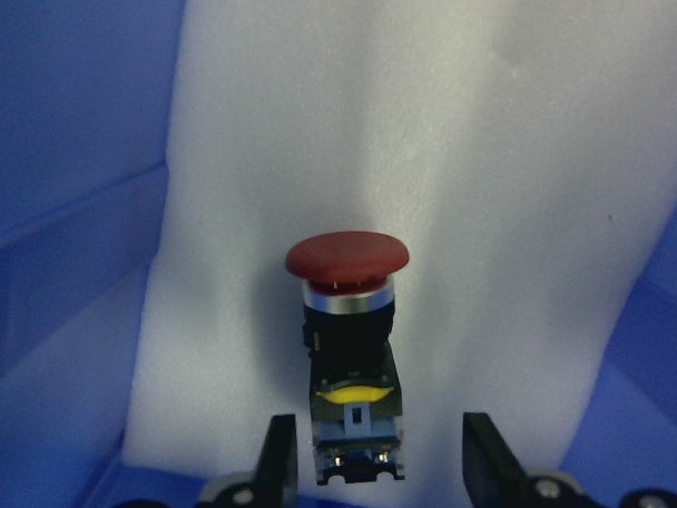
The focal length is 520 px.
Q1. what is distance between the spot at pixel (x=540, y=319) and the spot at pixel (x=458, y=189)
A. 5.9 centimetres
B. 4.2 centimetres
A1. A

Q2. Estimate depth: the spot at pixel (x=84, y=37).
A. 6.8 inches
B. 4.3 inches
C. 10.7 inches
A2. B

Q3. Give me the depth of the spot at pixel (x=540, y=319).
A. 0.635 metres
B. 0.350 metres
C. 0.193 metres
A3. C

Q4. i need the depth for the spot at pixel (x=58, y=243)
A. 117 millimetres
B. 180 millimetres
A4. A

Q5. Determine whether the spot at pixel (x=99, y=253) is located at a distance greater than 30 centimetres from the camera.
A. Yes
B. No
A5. B

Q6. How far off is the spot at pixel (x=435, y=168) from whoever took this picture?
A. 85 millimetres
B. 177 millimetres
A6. B

